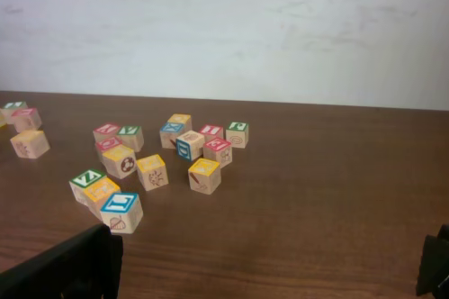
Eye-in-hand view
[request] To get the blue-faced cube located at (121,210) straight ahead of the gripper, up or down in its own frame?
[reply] Down.
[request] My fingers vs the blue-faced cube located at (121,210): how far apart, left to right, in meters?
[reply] 0.140 meters to the left.
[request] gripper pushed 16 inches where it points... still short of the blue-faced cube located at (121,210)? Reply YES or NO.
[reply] NO.
